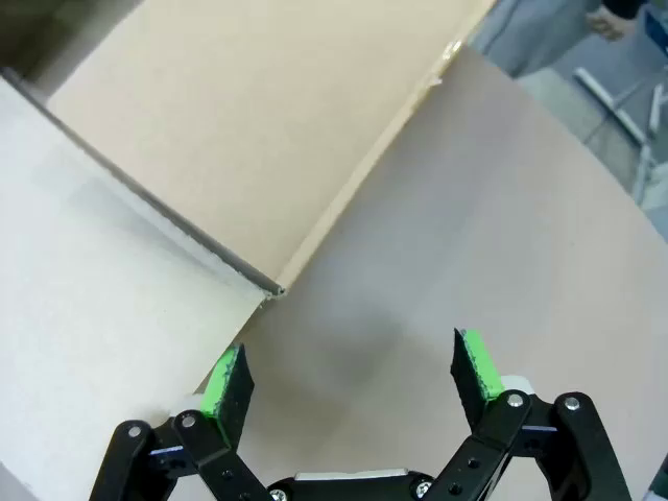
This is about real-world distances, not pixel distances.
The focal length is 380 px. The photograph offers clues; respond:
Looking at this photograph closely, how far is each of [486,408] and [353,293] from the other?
159 mm

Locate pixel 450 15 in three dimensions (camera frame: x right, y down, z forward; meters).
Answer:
(0.060, -0.123, 0.163)

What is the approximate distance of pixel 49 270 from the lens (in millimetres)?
131

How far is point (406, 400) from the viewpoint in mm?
248

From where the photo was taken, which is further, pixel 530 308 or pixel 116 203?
pixel 530 308

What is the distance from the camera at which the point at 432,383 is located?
252 mm

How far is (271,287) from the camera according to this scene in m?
0.144

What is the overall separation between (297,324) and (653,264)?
35.5cm

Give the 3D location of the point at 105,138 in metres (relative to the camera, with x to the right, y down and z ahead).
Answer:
(-0.084, -0.043, 0.119)

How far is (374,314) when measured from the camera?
0.829 feet

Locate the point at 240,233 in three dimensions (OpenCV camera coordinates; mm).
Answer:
(-34, -8, 136)

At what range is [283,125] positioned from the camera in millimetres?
140

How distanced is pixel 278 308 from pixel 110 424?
139 mm

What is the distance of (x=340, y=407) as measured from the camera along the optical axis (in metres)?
0.243

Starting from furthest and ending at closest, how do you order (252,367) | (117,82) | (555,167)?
(555,167)
(252,367)
(117,82)

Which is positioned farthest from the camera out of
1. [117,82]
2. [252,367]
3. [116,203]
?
[252,367]

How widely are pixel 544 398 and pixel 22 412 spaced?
0.338 m

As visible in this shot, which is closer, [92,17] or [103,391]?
[103,391]

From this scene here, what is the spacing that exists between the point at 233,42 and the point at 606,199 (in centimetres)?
33.7

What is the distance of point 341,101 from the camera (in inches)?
5.79

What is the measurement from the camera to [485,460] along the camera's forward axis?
7.3 centimetres

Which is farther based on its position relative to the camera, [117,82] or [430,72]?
[430,72]

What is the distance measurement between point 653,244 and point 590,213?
10.5 cm
